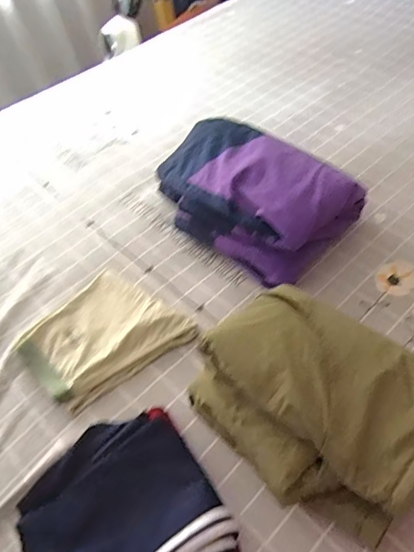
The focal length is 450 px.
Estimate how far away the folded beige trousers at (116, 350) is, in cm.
77.8
